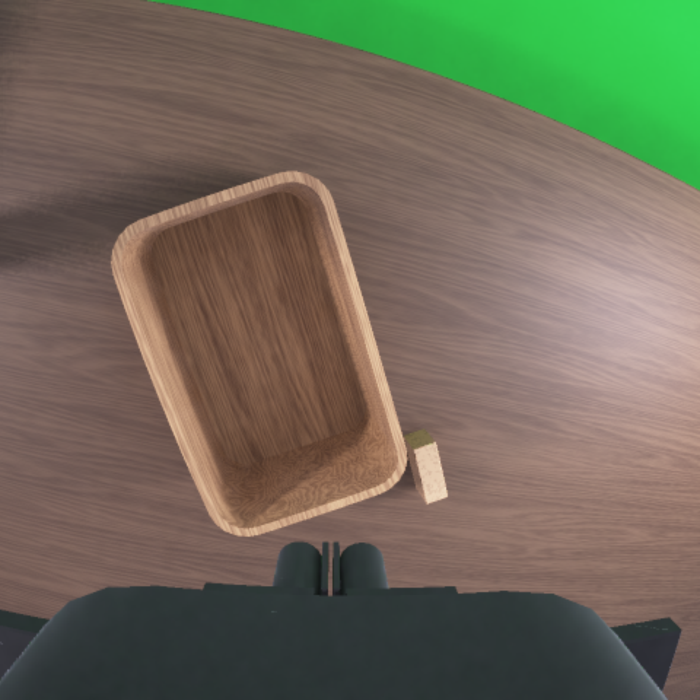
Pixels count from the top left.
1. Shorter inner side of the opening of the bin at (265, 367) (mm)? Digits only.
151
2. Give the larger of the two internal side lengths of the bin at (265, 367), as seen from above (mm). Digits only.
246
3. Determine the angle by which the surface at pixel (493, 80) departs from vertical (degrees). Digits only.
0
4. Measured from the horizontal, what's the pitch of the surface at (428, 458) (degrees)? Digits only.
0
